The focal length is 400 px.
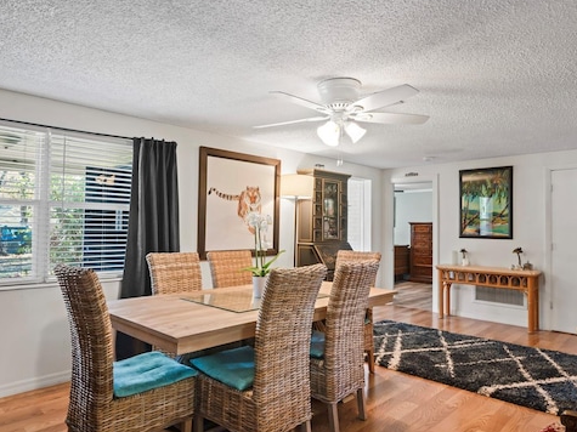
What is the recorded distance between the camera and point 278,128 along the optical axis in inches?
163

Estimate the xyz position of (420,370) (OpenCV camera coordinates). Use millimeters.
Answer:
(1177, 1387, 3605)

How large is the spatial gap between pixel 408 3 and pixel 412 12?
92 millimetres

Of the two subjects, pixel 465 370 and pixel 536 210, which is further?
pixel 536 210

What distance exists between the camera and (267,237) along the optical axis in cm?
496

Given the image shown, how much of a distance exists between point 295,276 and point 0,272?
2533 mm

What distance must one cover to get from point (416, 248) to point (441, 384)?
21.9 ft

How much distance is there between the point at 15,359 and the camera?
9.74 ft

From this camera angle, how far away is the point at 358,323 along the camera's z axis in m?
2.63

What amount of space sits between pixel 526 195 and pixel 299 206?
3.06 metres

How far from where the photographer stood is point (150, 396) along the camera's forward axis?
6.30ft

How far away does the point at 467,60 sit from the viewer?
2.51m

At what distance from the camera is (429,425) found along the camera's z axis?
2.64 m

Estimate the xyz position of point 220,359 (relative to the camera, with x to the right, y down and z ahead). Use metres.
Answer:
(-0.40, 0.85, 2.31)

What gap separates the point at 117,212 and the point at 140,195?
0.29 meters

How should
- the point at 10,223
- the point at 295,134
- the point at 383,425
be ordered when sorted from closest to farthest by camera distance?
the point at 383,425 → the point at 10,223 → the point at 295,134

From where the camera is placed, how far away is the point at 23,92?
3.06 meters

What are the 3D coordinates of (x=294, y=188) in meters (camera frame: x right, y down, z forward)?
(0.07, -0.34, 5.11)

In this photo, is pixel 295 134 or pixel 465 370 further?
pixel 295 134

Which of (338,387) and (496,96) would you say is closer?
(338,387)

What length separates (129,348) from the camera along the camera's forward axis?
351 cm

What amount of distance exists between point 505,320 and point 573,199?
5.90ft

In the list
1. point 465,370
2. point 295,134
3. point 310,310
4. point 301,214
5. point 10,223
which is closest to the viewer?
point 310,310
